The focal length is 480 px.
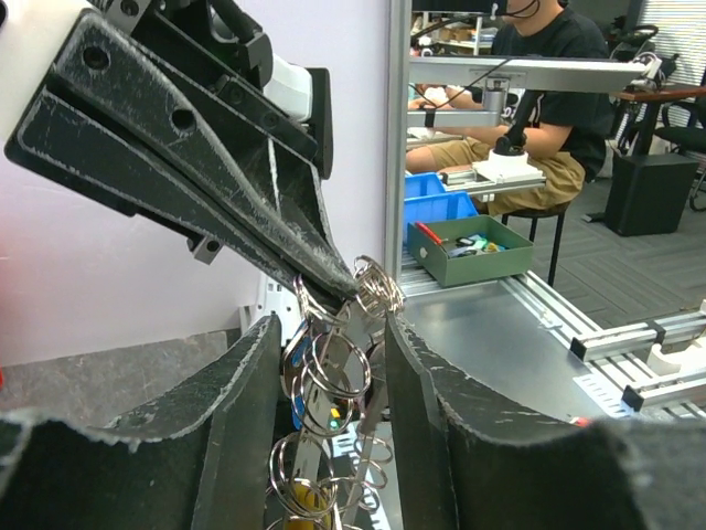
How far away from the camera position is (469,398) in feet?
0.28

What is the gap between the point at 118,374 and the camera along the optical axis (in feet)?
2.39

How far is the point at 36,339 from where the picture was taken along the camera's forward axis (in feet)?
2.62

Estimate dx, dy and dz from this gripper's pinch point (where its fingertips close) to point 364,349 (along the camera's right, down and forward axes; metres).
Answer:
(0.010, 0.010, 0.013)

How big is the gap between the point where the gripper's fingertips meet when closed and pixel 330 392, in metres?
0.02

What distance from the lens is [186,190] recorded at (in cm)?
16.3

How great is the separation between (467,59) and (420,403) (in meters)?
0.89

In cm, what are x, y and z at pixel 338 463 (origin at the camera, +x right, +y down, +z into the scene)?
(-1.8, 23.3, 55.7)

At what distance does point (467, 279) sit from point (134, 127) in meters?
0.84

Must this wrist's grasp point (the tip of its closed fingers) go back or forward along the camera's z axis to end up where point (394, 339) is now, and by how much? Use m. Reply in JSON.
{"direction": "back", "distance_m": 0.030}

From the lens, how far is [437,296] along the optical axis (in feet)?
3.02

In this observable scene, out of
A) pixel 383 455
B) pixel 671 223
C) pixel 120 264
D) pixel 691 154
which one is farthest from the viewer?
pixel 691 154

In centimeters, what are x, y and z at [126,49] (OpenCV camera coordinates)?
(-7.3, -7.0, 15.1)

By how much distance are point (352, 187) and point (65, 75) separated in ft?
2.27

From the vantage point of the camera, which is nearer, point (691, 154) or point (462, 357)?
point (462, 357)

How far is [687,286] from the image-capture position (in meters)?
2.48

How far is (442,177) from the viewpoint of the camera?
1.47 m

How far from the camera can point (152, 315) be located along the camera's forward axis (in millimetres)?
836

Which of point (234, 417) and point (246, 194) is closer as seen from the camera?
point (234, 417)

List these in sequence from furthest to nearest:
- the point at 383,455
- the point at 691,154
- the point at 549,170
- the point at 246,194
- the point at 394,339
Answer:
the point at 691,154 > the point at 549,170 > the point at 383,455 > the point at 246,194 > the point at 394,339

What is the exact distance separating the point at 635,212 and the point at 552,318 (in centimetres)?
258.3

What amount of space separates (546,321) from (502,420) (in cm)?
83.8

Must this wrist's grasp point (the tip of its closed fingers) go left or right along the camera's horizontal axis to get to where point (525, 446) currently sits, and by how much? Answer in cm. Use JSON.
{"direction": "right", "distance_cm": 2.1}

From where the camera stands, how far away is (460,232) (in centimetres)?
108.5

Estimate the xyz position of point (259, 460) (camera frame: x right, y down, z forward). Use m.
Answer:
(-0.019, 0.041, 0.098)

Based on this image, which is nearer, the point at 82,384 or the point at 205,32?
the point at 205,32

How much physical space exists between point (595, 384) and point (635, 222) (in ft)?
9.01
